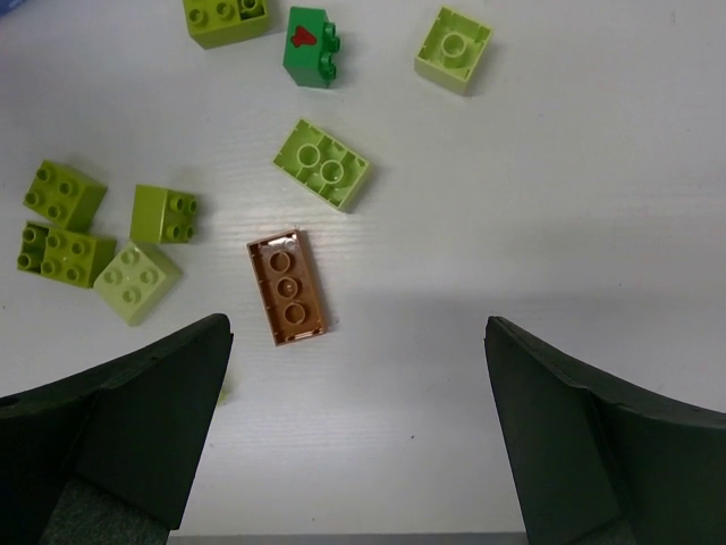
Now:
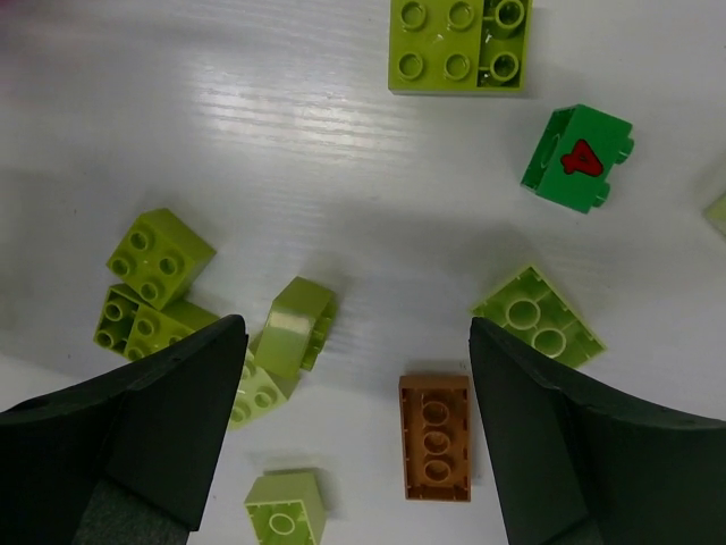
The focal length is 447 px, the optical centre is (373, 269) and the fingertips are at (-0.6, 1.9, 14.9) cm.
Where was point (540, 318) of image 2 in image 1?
[320, 156]
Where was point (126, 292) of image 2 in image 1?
[39, 221]
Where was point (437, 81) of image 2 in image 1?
[215, 21]
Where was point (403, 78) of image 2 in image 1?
[193, 24]
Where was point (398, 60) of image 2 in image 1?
[188, 14]
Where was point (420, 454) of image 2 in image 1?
[277, 301]
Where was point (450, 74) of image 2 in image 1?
[221, 14]
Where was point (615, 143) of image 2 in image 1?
[318, 23]
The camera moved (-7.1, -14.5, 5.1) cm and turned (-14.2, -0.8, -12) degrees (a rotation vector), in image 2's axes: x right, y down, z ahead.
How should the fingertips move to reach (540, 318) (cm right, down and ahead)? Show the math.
Match in image 1: (320, 156)
Lens distortion: small
With the camera's turn undone = (320, 156) rotated by (14.2, 0.8, 12) degrees = (361, 19)
Disparity in y = 19 − 318 = -299 px
Pixels from centre = 19 − 269 = -250 px
Depth = (focal length × move down − pixels from centre × move ahead) ÷ disparity = (447 × (-14.5) − (-250) × 5.1) ÷ (-299) = (-6481.5 − (-1275)) ÷ (-299) = -5206.5 ÷ (-299) = 17.4 cm
Right of the camera = (x − centre x) × depth ÷ focal length = (540 − 373) × 17.4 ÷ 447 = 6.5 cm
Down from the camera = (y − centre y) × depth ÷ focal length = (318 − 269) × 17.4 ÷ 447 = 1.9 cm
From the fingertips = (right, down, depth) − fingertips = (6.5, 1.9, 17.4) − (-0.6, 1.9, 14.9) = (7.1, 0.0, 2.5) cm
Is that point where the fingertips would close? no
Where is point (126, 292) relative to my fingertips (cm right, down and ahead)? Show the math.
Match in image 1: (39, 221)
Lens distortion: small
With the camera's turn undone = (39, 221) rotated by (14.2, 0.8, 12) degrees = (53, 30)
Disparity in y = 30 − 292 = -262 px
Pixels from centre = 30 − 269 = -239 px
Depth = (focal length × move down − pixels from centre × move ahead) ÷ disparity = (447 × (-14.5) − (-239) × 5.1) ÷ (-262) = (-6481.5 − (-1218.9)) ÷ (-262) = -5262.6 ÷ (-262) = 20.1 cm
Right of the camera = (x − centre x) × depth ÷ focal length = (126 − 373) × 20.1 ÷ 447 = -11.1 cm
Down from the camera = (y − centre y) × depth ÷ focal length = (292 − 269) × 20.1 ÷ 447 = 1.0 cm
From the fingertips = (right, down, depth) − fingertips = (-11.1, 1.0, 20.1) − (-0.6, 1.9, 14.9) = (-10.5, -0.9, 5.2) cm
Is that point where the fingertips would close? no
